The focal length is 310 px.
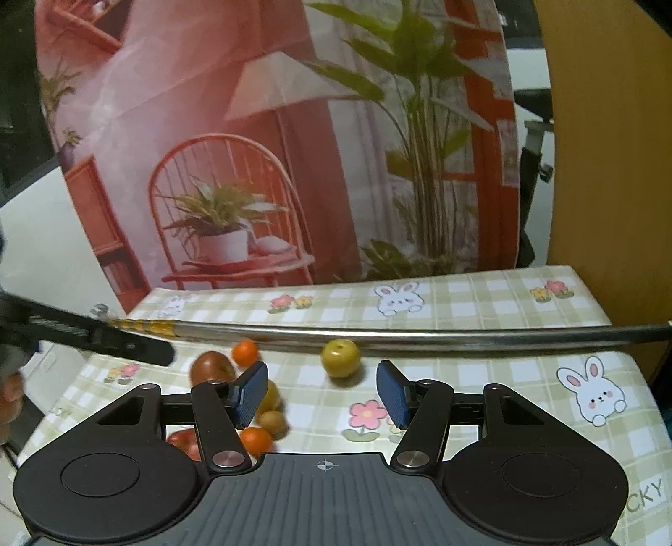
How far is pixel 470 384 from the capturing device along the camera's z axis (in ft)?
1.037

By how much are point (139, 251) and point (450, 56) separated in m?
0.941

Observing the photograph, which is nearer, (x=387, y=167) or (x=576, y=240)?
(x=576, y=240)

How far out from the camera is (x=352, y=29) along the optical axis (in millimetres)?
446

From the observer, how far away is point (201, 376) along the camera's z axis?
354 mm

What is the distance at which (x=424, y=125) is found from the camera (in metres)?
0.537

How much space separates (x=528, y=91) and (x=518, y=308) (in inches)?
25.72

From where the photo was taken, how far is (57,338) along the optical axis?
127 mm

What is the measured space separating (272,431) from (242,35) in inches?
27.86

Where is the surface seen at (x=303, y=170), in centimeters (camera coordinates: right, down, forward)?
(-4.1, -26.3, 63.8)

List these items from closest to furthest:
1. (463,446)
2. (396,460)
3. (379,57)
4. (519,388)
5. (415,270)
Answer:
(396,460) < (463,446) < (519,388) < (379,57) < (415,270)

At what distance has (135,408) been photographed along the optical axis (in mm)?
75

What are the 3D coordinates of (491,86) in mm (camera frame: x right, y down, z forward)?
(336, -412, 458)

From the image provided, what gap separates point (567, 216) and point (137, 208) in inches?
39.18

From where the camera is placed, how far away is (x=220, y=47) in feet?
1.603

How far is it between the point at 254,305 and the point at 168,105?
51.8 cm

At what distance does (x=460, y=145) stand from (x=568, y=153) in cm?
23.6

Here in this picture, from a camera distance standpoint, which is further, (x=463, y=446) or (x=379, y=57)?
(x=379, y=57)

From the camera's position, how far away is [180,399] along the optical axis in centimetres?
8.7

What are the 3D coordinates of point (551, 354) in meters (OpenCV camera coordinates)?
(0.283, 0.076, 0.309)

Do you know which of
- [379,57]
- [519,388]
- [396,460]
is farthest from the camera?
[379,57]

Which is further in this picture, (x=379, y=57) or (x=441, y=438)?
(x=379, y=57)

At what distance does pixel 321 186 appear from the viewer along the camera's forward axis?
2.144ft
